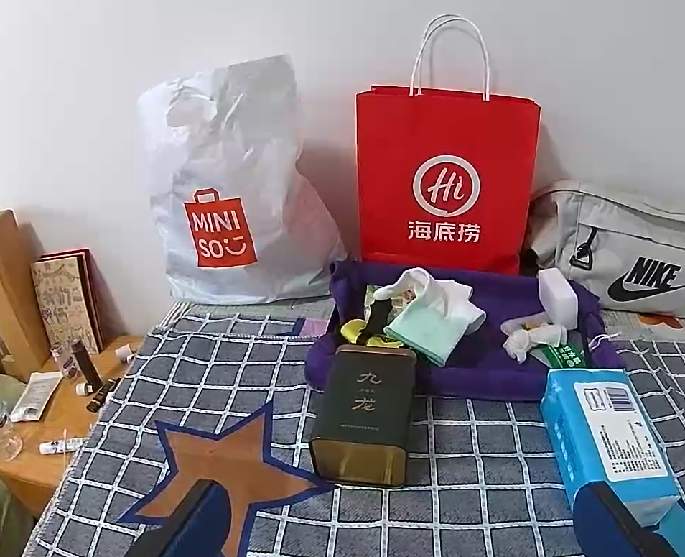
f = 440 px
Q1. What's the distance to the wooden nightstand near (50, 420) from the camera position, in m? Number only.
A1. 0.654

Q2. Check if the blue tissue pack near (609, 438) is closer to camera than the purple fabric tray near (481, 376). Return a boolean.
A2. true

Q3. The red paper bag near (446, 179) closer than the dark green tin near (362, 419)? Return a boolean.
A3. false

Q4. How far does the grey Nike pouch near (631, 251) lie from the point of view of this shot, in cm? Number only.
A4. 52.4

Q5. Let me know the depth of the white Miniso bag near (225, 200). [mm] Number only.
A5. 495

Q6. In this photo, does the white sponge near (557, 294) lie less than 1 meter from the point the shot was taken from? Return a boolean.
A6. true

